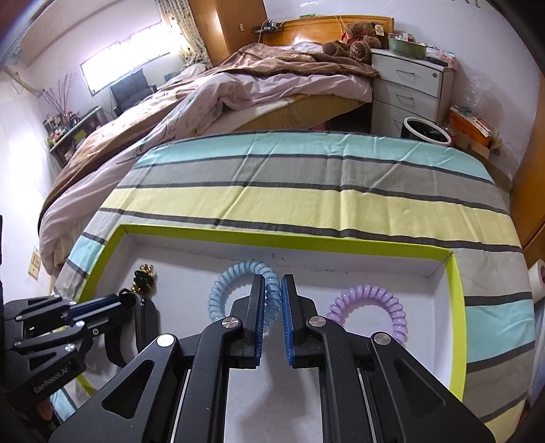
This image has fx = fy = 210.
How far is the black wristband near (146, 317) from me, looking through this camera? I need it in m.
0.122 m.
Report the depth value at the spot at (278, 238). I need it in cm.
12.9 cm.
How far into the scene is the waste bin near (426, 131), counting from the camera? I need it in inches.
28.0 in.
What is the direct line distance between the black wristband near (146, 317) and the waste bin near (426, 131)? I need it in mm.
1142 mm.
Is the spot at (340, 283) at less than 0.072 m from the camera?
No.
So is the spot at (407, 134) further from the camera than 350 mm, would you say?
Yes.
